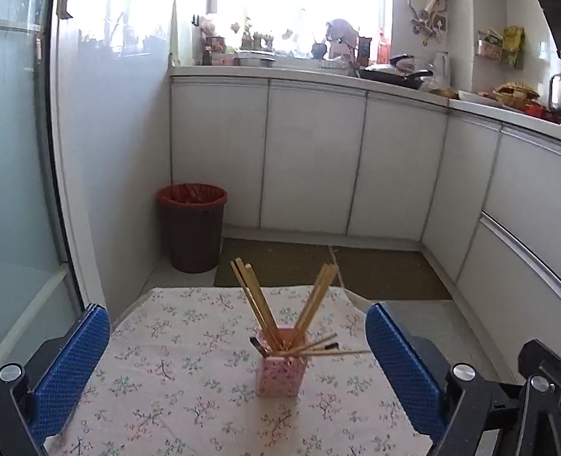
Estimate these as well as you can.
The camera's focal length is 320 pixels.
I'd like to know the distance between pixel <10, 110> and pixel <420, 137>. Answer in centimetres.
140.4 centimetres
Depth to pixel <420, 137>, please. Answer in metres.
1.258 metres
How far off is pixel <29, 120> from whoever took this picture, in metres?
0.299 metres
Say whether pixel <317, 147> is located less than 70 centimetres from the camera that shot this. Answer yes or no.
No
